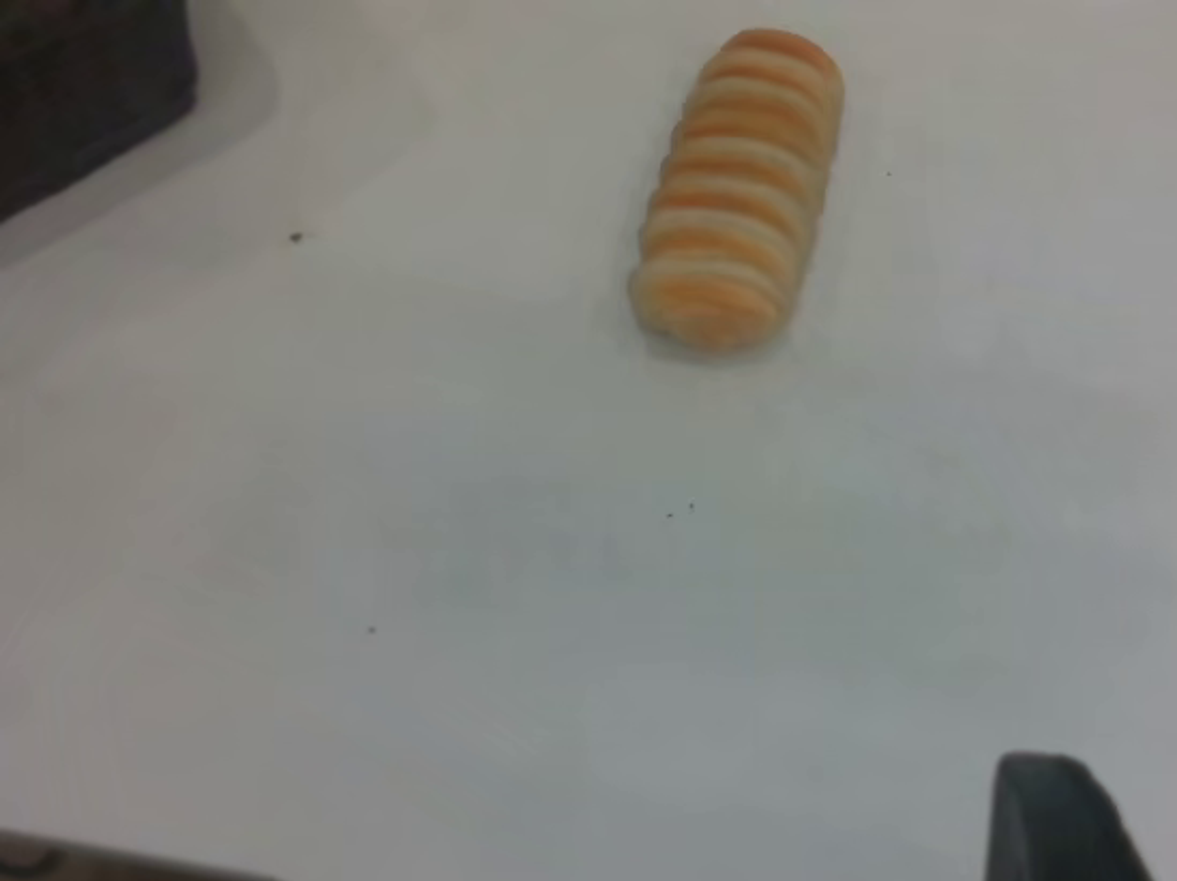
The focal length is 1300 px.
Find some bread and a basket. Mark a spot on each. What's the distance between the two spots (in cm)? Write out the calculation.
Bread: pixel (734, 191), depth: about 48.4 cm
Basket: pixel (76, 88), depth: about 49.2 cm
Offset across the image: about 24.9 cm
Depth offset = 49.2 - 48.4 = 0.8 cm
Distance = sqrt(offset across the image^2 + depth offset^2) = sqrt(24.9^2 + 0.8^2) = 24.9 cm
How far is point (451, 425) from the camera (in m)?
0.48
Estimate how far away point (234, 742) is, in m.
0.43
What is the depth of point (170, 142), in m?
0.54
